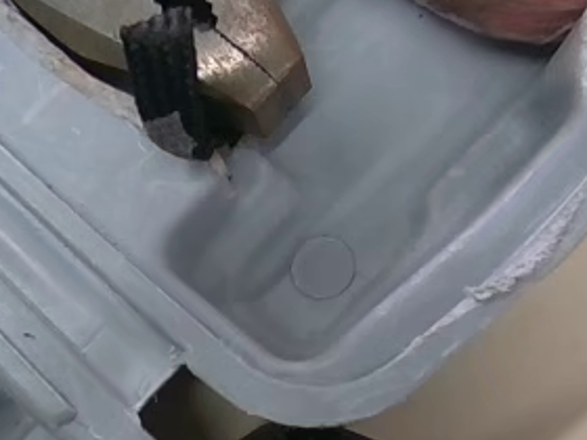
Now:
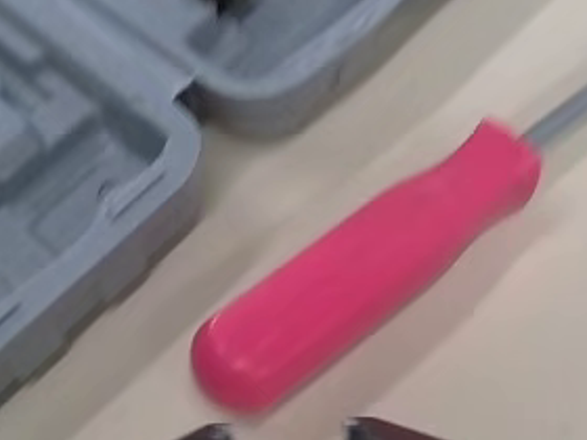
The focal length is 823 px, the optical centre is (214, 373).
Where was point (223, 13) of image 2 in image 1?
[238, 159]
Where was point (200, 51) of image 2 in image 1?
[192, 264]
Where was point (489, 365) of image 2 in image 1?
out of view
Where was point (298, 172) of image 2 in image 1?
out of view
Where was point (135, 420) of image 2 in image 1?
out of view
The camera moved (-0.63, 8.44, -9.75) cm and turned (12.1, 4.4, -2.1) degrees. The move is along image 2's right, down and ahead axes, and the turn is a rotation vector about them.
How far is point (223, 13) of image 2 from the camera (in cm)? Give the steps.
In image 1: (238, 159)
Lens distortion: small
Corrected for the turn = (238, 159) rotated by (-12.1, -4.4, 2.1) degrees = (179, 337)
Disparity in y = 337 - 13 = 324 px
Pixels from centre = 337 - 373 = -36 px
Depth = (focal length * move down - pixels from centre * move ahead) / disparity = (823 * 8.44 - (-36) * (-9.75)) / 324 = (6946.12 - 351) / 324 = 6595.12 / 324 = 20.4 cm
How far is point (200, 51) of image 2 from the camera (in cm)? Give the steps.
In image 1: (192, 264)
Lens distortion: small
Corrected for the turn = (192, 264) rotated by (-12.1, -4.4, 2.1) degrees = (129, 437)
Disparity in y = 437 - 51 = 386 px
Pixels from centre = 437 - 373 = 64 px
Depth = (focal length * move down - pixels from centre * move ahead) / disparity = (823 * 8.44 - 64 * (-9.75)) / 386 = (6946.12 - (-624)) / 386 = 7570.12 / 386 = 19.6 cm
